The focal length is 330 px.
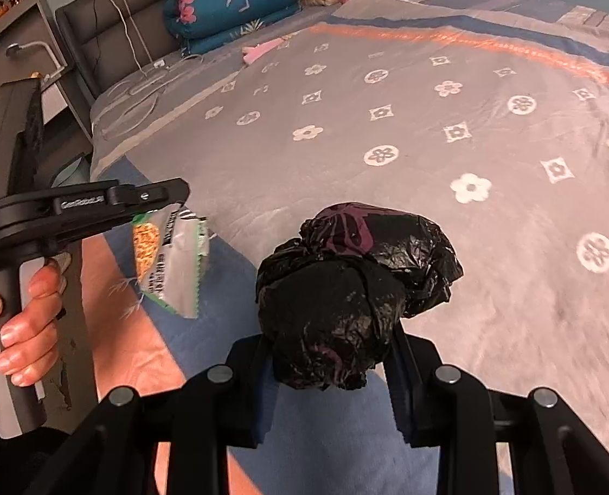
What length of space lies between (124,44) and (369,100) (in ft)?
5.198

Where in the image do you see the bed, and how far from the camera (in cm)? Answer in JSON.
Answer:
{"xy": [495, 135], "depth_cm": 36.5}

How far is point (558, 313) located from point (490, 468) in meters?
0.243

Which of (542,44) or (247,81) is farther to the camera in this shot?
(247,81)

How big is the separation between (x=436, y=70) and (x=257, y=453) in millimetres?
616

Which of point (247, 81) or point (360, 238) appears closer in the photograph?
point (360, 238)

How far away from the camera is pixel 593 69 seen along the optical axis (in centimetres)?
36.8

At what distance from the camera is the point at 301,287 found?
11.0cm

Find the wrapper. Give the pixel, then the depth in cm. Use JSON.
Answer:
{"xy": [170, 259], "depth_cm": 16.7}

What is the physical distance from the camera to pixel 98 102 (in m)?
1.340

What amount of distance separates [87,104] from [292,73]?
56.78 inches

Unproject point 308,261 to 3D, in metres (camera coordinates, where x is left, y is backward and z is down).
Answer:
(-0.001, -0.124, 0.005)

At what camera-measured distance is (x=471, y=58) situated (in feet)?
1.623

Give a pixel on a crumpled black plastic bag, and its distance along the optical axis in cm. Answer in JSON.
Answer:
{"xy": [359, 287], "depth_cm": 10.3}

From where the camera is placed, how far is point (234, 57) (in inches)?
40.31

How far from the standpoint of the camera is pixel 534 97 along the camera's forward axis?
1.208 ft

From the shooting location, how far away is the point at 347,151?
0.447m

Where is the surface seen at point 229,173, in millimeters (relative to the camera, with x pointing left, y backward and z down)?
(117, -496, -112)

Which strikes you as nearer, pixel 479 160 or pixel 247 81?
pixel 479 160

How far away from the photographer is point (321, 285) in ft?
0.350
